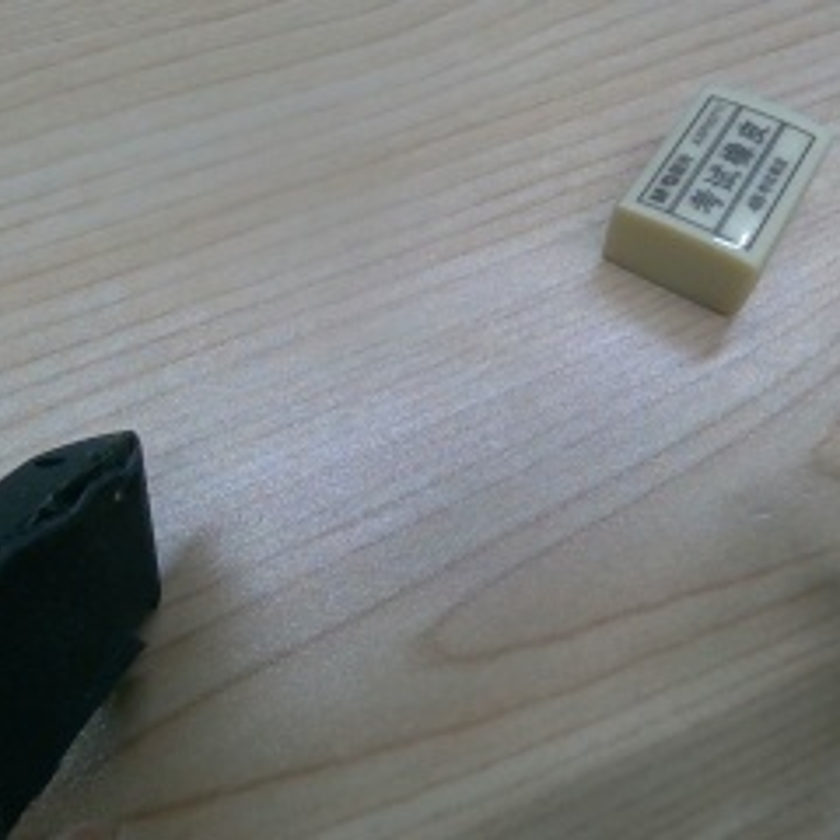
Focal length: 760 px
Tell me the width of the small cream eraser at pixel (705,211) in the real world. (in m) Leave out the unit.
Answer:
0.022
